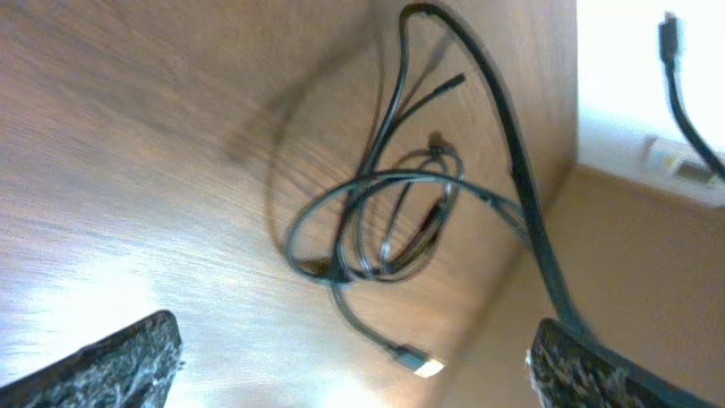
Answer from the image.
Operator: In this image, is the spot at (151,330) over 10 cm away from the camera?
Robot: no
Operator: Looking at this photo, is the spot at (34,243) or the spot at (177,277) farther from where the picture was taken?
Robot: spot at (177,277)
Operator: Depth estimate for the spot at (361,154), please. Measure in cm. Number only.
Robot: 31.4
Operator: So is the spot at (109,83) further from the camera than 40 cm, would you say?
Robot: no
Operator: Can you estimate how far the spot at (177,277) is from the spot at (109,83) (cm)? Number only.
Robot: 12.0
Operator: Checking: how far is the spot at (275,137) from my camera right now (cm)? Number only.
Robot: 24.4
